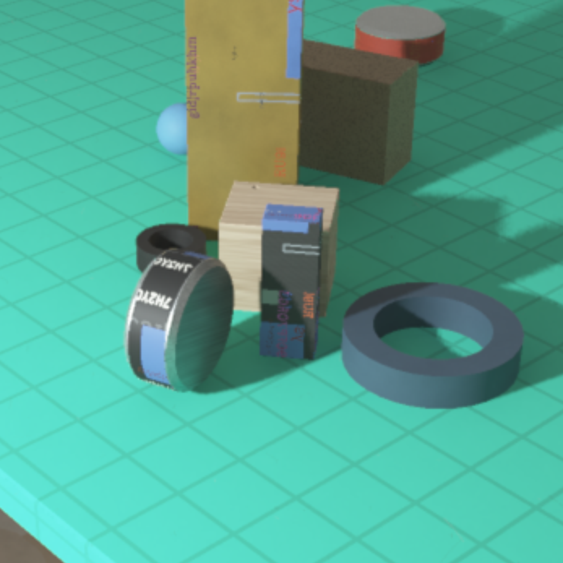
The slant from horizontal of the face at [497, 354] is 1°.
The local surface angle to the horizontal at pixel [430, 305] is 89°.
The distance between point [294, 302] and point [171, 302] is 9.7 cm.
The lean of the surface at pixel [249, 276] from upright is 0°.
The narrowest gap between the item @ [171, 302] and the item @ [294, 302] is 1.6 cm.
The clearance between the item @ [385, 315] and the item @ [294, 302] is 1.6 cm.
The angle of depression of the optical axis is 30°.
